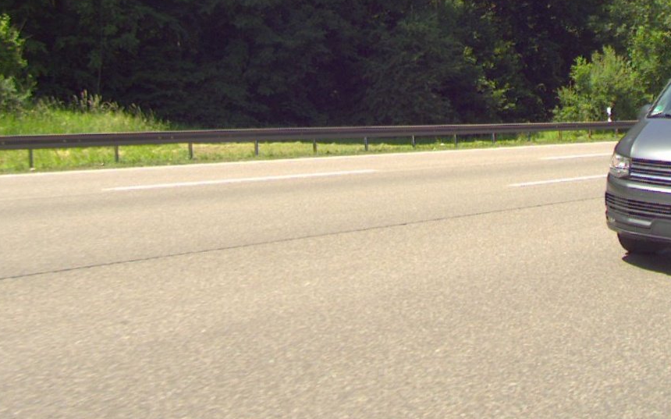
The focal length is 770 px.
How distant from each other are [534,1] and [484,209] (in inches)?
1811

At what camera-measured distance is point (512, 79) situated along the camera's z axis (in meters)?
45.4

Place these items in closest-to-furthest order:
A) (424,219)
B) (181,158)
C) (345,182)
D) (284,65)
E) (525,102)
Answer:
(424,219) → (345,182) → (181,158) → (284,65) → (525,102)

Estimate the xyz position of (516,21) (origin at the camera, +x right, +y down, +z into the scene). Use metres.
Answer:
(11.95, -11.88, 49.83)

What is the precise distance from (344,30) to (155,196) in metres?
24.1

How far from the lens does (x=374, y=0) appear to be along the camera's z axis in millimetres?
38986

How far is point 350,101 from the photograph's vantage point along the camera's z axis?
3949cm

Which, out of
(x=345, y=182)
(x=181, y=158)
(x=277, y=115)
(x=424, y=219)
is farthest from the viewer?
(x=277, y=115)

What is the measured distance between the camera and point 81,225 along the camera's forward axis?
30.0 feet

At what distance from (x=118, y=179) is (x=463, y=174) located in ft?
21.8

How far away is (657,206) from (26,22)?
29824 mm

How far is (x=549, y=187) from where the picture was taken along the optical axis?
1287cm

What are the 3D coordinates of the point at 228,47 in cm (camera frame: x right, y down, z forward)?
(-476, -689, 3390)

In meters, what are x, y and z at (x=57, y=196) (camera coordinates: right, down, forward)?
(-4.26, -0.21, 12.09)

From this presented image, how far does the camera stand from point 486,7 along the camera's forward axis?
5408 centimetres

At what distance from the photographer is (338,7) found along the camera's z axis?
38543mm

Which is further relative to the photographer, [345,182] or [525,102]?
[525,102]

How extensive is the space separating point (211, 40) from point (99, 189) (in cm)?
2436

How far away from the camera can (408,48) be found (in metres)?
35.9

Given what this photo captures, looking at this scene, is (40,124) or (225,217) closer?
(225,217)

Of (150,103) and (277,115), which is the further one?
(277,115)

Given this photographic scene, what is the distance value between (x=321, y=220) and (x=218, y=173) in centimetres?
684

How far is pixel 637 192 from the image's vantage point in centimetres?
702
